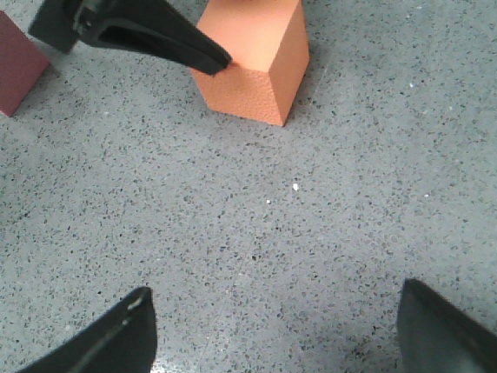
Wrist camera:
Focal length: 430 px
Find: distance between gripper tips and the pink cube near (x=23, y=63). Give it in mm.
Around 338 millimeters, I'd say.
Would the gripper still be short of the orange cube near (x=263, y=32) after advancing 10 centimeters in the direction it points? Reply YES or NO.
YES
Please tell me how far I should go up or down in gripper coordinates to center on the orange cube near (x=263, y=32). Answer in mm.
Go 74 millimeters up.
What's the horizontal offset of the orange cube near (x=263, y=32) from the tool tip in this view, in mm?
12 millimeters left, more or less.
